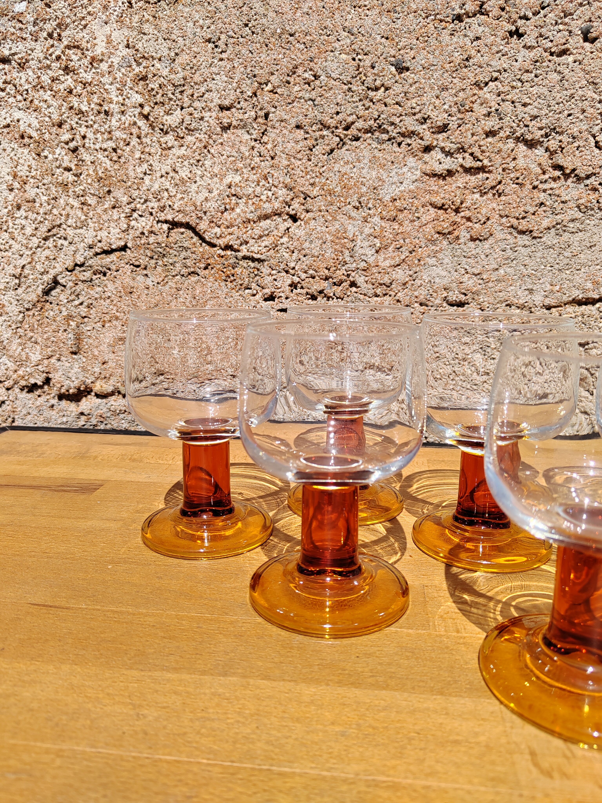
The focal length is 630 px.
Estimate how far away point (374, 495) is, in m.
0.321
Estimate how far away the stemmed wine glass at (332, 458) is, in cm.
25.8
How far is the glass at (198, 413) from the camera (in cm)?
31.9
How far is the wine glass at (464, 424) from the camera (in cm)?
30.8
